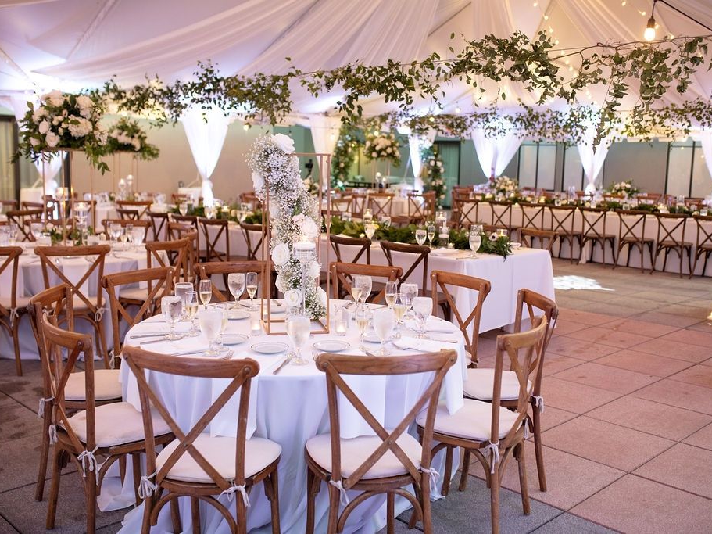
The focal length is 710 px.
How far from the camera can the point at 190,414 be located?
2827 millimetres

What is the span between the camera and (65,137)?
18.2 ft

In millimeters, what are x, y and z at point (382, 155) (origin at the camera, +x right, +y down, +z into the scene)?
(508, -2119, 13602)

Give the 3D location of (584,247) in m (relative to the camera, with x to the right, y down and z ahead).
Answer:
(3.78, -0.32, 11.70)

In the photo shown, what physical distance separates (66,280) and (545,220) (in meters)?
9.06

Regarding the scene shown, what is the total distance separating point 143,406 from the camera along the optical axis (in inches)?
99.6

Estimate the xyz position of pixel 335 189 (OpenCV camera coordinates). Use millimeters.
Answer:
(-438, -1672, 15419)

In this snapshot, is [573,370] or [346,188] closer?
[573,370]

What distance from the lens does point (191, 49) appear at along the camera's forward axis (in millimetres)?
8646

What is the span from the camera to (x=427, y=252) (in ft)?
19.0

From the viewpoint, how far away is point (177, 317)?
10.2 ft

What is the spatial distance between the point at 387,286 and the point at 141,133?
23.7ft

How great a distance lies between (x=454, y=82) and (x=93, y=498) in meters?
11.6

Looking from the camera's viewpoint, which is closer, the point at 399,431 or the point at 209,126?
the point at 399,431

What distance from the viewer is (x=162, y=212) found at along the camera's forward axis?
9.40 metres

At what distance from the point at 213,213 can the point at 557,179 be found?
51.4 ft

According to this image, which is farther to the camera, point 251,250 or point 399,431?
point 251,250

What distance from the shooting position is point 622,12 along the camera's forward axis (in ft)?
28.6

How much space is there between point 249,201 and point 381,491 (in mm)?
11278

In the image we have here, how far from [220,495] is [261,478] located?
0.23 m

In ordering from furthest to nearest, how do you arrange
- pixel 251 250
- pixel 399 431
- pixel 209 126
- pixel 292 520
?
pixel 209 126, pixel 251 250, pixel 292 520, pixel 399 431

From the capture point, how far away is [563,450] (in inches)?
153

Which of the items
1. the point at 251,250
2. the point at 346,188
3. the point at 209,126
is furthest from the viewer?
the point at 346,188
